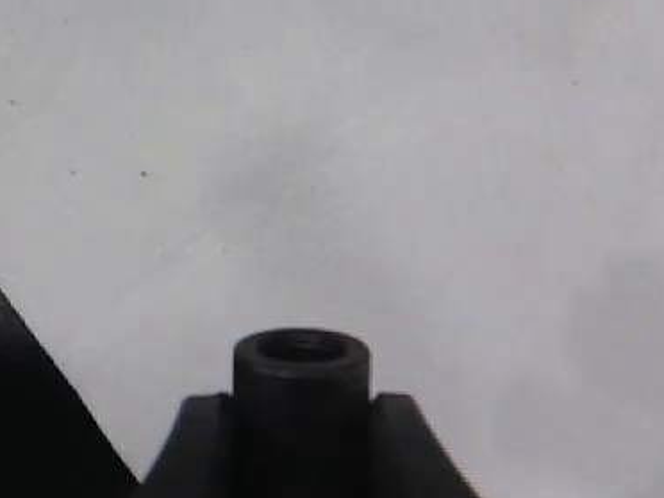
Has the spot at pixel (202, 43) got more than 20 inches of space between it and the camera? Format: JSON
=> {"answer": false}
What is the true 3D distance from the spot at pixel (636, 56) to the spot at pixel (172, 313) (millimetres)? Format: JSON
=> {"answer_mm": 164}
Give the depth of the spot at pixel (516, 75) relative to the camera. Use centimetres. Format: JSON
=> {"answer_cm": 27.0}
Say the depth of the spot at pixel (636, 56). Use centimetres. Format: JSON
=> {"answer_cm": 26.7}
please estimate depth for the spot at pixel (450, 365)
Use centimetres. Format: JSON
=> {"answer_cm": 28.0}
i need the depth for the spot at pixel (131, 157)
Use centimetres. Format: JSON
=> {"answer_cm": 28.0}
